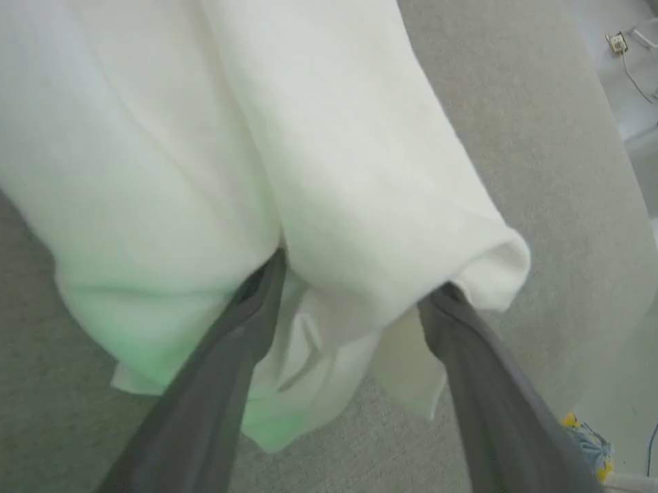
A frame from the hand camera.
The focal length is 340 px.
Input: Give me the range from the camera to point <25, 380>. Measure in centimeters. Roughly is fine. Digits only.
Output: 9
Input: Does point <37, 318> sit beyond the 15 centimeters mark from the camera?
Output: no
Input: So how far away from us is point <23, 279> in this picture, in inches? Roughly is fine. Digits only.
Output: 4
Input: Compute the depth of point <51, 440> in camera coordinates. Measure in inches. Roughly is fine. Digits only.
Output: 4
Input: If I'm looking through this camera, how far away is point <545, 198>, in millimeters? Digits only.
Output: 256
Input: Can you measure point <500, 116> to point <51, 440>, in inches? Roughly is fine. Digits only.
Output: 11
